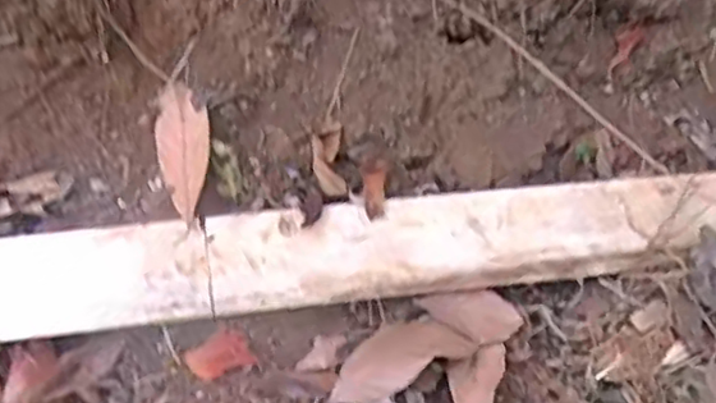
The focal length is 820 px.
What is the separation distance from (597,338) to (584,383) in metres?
0.052

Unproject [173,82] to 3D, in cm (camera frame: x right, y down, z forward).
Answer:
(-17.7, -11.3, 79.0)

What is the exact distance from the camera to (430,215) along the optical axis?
31.44 inches

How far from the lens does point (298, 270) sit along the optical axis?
2.551ft

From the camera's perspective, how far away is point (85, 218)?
769 millimetres

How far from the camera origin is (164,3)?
779mm

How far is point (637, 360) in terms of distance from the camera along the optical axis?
2.526 ft

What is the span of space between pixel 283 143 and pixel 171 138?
106mm

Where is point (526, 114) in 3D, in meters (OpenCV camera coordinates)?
(0.171, -0.088, 0.847)

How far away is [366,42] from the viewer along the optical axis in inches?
31.33

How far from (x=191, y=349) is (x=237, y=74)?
267 mm

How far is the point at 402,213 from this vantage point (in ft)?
2.604

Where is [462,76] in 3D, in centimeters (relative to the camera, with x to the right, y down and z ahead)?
(10.3, -12.3, 82.2)

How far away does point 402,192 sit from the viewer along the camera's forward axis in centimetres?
83.0

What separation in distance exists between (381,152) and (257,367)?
24.1cm

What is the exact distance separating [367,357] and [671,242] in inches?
12.95

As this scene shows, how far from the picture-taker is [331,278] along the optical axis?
78.3cm

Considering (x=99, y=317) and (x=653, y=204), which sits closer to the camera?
(x=99, y=317)

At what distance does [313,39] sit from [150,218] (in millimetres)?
230
